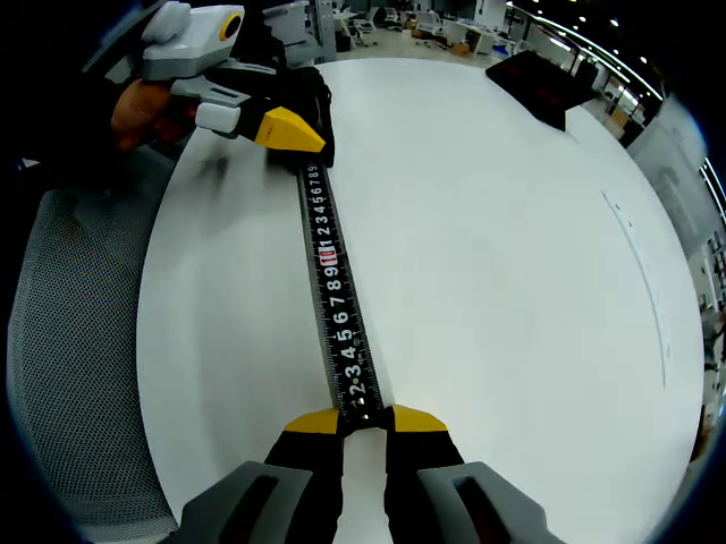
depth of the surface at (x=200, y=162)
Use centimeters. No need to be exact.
21cm.

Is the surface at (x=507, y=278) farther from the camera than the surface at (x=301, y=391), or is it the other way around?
The surface at (x=507, y=278).

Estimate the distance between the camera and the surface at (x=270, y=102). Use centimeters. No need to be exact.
13cm.

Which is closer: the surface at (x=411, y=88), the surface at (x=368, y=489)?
The surface at (x=368, y=489).

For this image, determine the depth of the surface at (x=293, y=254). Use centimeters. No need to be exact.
16cm.

